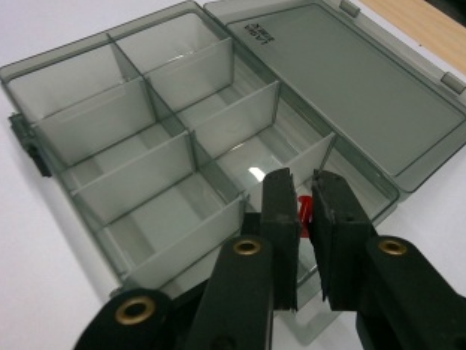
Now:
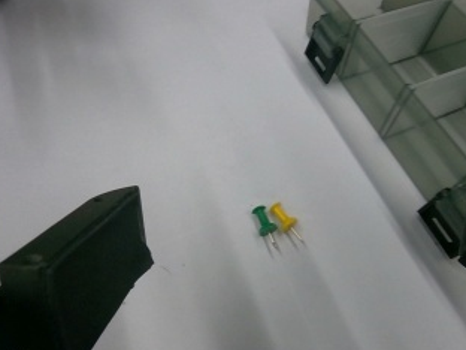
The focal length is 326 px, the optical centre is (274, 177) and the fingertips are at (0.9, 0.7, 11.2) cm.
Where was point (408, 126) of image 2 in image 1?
[94, 226]
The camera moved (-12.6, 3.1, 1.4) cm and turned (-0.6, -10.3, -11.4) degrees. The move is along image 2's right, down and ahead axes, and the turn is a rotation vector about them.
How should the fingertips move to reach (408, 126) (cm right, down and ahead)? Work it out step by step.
Match in image 1: (94, 226)
Lens distortion: small
Without the rotation = (94, 226) rotated by (0.6, 10.3, 11.4) degrees = (159, 191)
Disparity in x = 159 - 408 = -249 px
Pixels from centre = 159 - 274 = -115 px
Depth = (focal length * move right - pixels from centre * move ahead) / disparity = (326 * (-12.6) - (-115) * 1.4) / (-249) = (-4107.6 - (-161)) / (-249) = -3946.6 / (-249) = 15.8 cm
Right of the camera = (x - centre x) * depth / focal length = (408 - 274) * 15.8 / 326 = 6.5 cm
Down from the camera = (y - centre y) * depth / focal length = (126 - 177) * 15.8 / 326 = -2.5 cm
From the fingertips = (right, down, depth) - fingertips = (6.5, -2.5, 15.8) - (0.9, 0.7, 11.2) = (5.6, -3.2, 4.6) cm
Between the fingers? no
